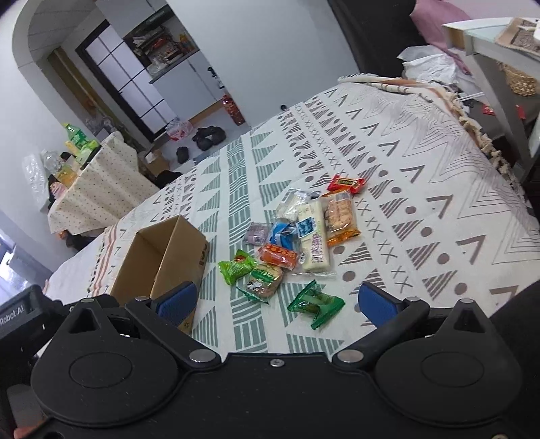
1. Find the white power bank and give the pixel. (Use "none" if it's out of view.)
none
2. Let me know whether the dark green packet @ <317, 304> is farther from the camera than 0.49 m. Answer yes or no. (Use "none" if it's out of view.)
No.
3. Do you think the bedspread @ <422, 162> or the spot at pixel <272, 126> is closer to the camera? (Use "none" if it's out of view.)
The bedspread @ <422, 162>.
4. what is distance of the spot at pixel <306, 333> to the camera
0.295 m.
